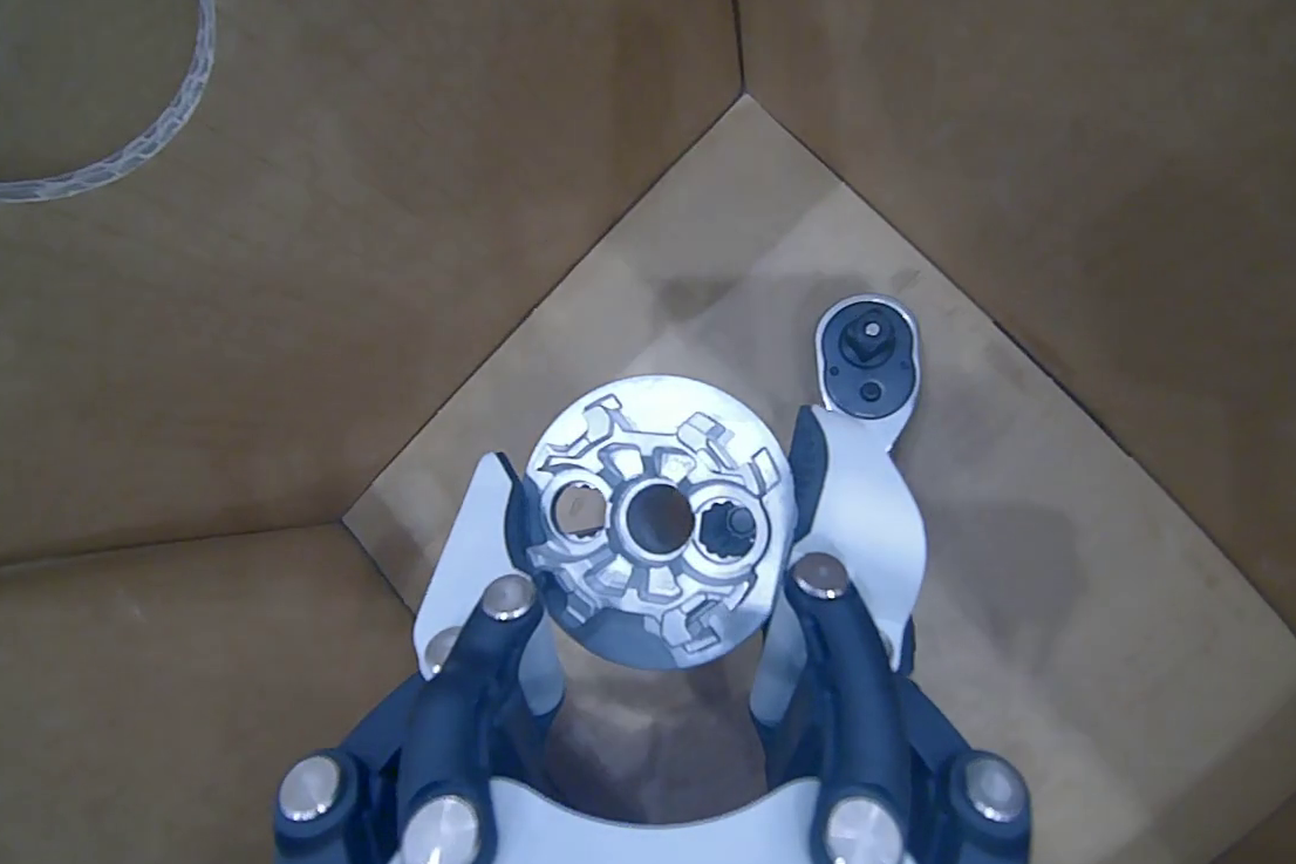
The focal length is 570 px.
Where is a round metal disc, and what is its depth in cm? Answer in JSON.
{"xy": [652, 536], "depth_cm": 11.3}
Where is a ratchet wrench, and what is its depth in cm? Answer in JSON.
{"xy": [867, 358], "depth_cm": 16.3}
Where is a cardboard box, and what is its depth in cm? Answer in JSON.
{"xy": [301, 279], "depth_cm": 12.0}
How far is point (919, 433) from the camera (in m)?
0.18
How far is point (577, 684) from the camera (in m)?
0.20
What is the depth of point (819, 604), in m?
0.08
